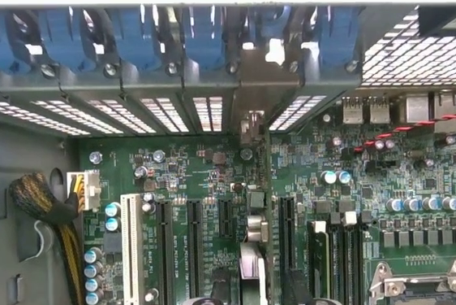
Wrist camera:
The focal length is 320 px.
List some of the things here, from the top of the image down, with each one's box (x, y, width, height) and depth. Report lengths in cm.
1. blue plastic clip: [183, 7, 43, 63]; 9.5 cm
2. blue plastic clip: [109, 7, 53, 64]; 9.3 cm
3. blue plastic clip: [315, 7, 45, 61]; 9.3 cm
4. blue plastic clip: [38, 8, 59, 65]; 9.1 cm
5. black expansion slot: [278, 197, 17, 79]; 20.9 cm
6. silver capacitor: [385, 198, 17, 14]; 21.3 cm
7. silver capacitor: [403, 198, 17, 14]; 21.4 cm
8. silver capacitor: [422, 198, 19, 13]; 21.5 cm
9. black expansion slot: [217, 199, 16, 39]; 20.7 cm
10. black expansion slot: [187, 200, 17, 98]; 20.4 cm
11. silver capacitor: [84, 247, 18, 17]; 20.4 cm
12. silver capacitor: [84, 262, 19, 16]; 20.4 cm

